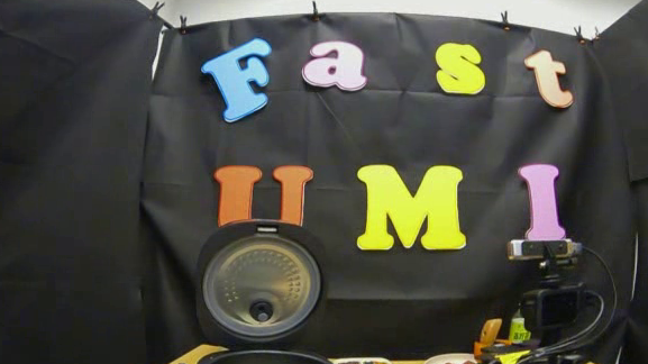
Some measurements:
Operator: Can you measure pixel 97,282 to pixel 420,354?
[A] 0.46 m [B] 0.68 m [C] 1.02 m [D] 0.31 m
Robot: C
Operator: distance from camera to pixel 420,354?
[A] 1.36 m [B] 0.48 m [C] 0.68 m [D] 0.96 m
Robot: D
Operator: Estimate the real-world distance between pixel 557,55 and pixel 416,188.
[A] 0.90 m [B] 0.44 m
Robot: A
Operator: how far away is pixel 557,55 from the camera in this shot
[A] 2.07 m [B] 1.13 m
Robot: B
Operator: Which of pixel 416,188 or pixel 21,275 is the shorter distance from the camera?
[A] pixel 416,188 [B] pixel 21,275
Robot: B
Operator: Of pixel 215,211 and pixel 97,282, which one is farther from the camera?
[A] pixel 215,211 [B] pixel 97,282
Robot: A
